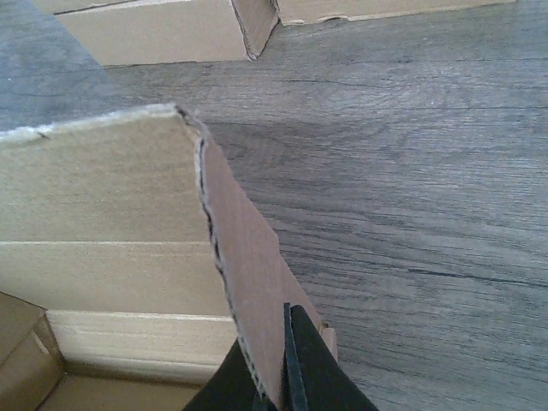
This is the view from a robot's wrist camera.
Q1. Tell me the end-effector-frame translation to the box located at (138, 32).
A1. It's 0.124 m to the left, 0.087 m up and 0.258 m forward in the gripper's frame.

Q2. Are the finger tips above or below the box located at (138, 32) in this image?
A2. In the image, the finger tips are below the box located at (138, 32).

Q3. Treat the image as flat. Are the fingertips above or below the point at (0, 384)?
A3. In the image, the fingertips are above the point at (0, 384).

